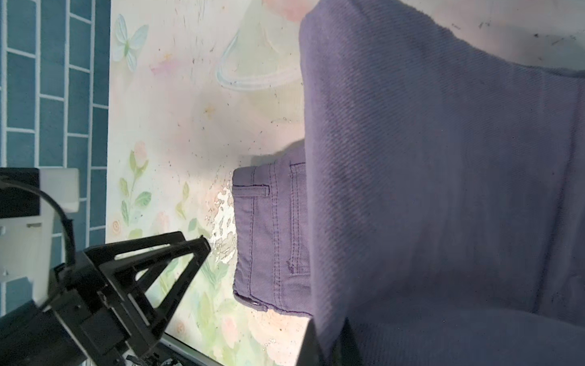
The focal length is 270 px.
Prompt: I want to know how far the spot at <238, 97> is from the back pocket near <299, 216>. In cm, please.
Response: 19.5 centimetres.

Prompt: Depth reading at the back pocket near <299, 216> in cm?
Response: 33.4 centimetres.

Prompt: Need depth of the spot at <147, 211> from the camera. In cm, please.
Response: 54.2 centimetres.

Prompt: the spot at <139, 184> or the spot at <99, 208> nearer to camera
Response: The spot at <139, 184>.

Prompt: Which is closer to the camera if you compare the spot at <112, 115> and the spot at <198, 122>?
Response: The spot at <198, 122>.

